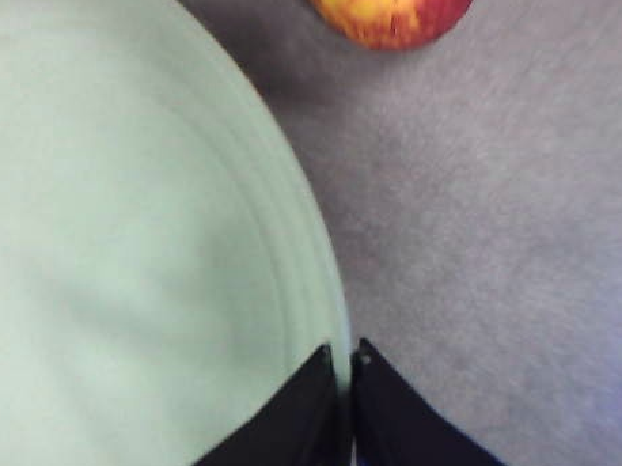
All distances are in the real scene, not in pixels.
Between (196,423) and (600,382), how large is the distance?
15.4 cm

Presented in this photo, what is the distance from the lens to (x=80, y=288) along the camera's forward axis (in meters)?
0.200

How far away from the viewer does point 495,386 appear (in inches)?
9.58

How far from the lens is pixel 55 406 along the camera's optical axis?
0.680ft

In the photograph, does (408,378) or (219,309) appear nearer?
(219,309)

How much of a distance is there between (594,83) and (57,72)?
0.194 metres

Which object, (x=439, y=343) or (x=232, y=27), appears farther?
(x=232, y=27)

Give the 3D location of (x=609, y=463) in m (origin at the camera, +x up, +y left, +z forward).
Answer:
(-0.089, -0.114, 0.232)

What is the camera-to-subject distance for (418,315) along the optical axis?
0.827 ft

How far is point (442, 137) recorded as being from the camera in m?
0.253

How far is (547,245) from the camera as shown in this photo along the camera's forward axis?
241mm

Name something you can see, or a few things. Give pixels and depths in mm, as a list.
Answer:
- green plate [93,250]: 196 mm

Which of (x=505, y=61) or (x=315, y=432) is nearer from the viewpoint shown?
(x=315, y=432)

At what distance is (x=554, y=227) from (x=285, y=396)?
0.173 m

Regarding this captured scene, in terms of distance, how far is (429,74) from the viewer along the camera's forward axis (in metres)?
0.256

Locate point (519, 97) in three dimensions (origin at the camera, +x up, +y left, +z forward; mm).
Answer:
(55, -84, 246)

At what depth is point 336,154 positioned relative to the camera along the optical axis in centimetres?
26.3
